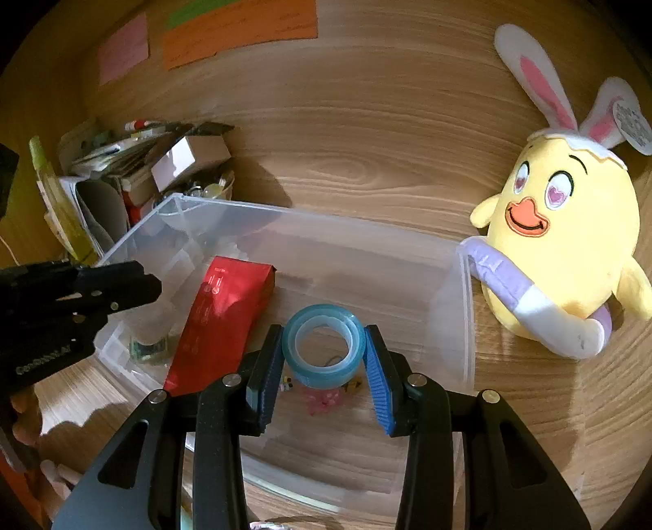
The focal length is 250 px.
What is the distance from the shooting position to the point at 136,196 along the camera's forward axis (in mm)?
235

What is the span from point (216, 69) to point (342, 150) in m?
0.18

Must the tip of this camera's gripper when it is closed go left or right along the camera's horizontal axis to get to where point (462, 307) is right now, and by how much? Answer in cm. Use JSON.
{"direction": "right", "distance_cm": 7.4}

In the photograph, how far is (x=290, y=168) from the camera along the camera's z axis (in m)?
0.28

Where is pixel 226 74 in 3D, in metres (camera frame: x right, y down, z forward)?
(-0.107, -0.222, 0.205)

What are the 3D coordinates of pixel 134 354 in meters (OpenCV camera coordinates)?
(-0.157, 0.070, 0.159)

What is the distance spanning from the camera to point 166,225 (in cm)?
20.4

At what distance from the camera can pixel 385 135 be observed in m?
0.22

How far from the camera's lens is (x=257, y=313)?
18.5cm

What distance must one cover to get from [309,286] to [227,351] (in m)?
0.09

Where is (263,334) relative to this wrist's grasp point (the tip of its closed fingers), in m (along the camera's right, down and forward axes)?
(-0.047, 0.014, 0.061)

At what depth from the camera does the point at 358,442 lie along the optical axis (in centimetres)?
13.2

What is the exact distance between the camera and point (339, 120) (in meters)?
0.22

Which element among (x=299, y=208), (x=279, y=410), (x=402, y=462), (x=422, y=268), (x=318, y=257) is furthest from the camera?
(x=299, y=208)

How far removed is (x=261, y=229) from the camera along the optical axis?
19.6 centimetres

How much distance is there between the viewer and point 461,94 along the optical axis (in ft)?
0.55

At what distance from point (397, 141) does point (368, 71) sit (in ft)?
0.26

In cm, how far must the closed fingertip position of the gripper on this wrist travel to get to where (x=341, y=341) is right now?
6.1

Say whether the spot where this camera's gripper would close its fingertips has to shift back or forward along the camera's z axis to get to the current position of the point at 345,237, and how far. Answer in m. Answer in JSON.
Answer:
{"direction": "forward", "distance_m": 0.047}

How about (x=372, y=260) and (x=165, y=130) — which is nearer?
(x=372, y=260)

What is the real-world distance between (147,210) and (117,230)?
4.8 centimetres

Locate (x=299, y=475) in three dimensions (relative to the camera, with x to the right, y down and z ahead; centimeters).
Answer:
(-1.4, 12.6, 11.7)

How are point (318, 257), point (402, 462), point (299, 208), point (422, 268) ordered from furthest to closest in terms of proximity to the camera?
point (299, 208), point (318, 257), point (422, 268), point (402, 462)

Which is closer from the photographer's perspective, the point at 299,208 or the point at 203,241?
the point at 203,241

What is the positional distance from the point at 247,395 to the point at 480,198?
285 mm

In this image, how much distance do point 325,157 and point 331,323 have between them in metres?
0.20
